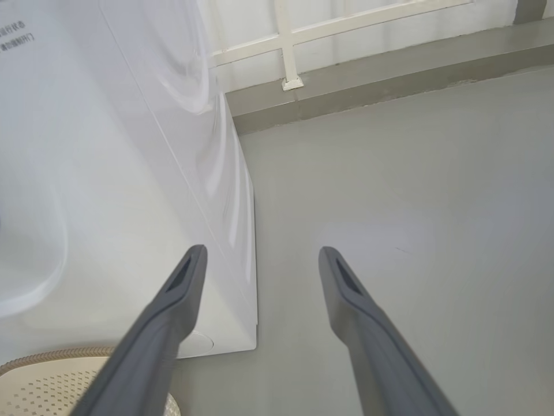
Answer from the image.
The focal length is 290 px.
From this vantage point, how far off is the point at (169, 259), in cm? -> 25.6 centimetres
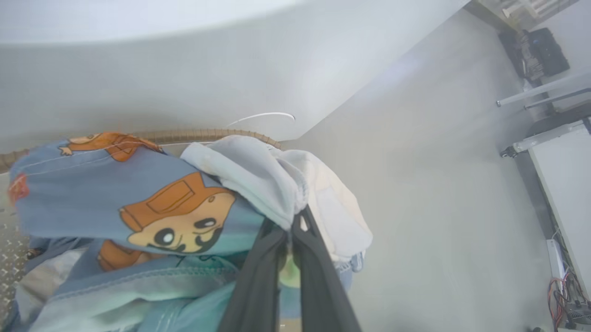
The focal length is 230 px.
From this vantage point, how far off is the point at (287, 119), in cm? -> 33.2 centimetres
